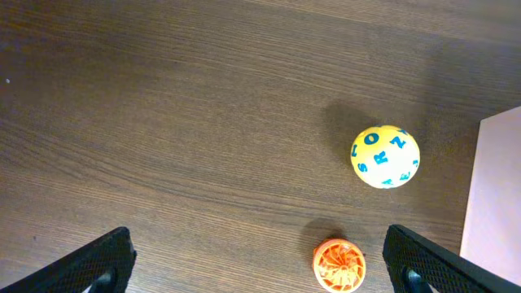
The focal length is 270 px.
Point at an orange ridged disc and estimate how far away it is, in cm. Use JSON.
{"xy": [339, 261], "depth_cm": 26.5}
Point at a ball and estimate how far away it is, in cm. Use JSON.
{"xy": [384, 155], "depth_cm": 24.9}
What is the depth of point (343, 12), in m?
0.354
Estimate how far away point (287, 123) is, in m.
0.324
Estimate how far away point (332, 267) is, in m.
0.264
